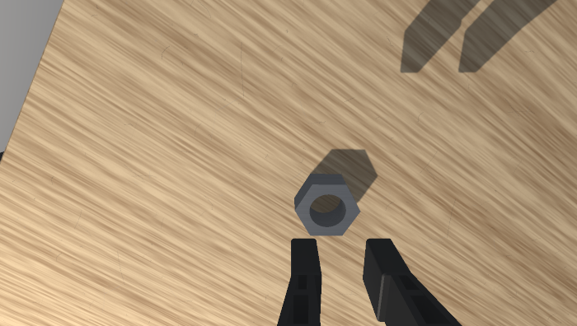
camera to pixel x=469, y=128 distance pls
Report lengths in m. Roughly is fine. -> 0.16
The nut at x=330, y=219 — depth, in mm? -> 168
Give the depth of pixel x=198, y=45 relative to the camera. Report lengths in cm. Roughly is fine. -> 15
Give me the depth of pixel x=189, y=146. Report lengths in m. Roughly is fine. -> 0.16
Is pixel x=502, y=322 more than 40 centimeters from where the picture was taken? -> no
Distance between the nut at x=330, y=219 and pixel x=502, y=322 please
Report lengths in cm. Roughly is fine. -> 16
